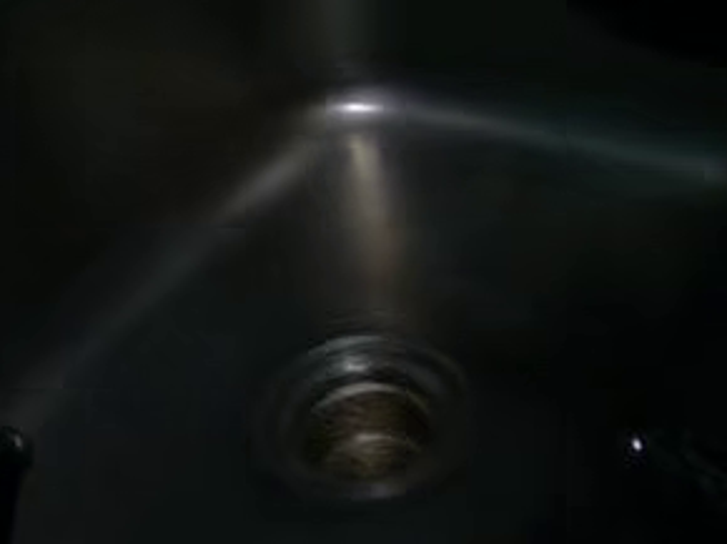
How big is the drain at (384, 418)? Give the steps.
True size ≈ 10.4 cm
Edges: (259, 418), (465, 418)
Size in pixels = 465 - 259 = 206 px
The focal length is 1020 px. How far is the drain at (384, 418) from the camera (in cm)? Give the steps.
Depth = focal length · true size / size in pixels = 1020 · 10.4 / 206 = 51.5 cm
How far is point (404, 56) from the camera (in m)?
0.634
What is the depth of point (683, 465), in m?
0.095
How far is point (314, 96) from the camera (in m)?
0.647
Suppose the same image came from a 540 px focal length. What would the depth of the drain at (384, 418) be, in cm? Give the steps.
Depth = focal length · true size / size in pixels = 540 · 10.4 / 206 = 27.3 cm
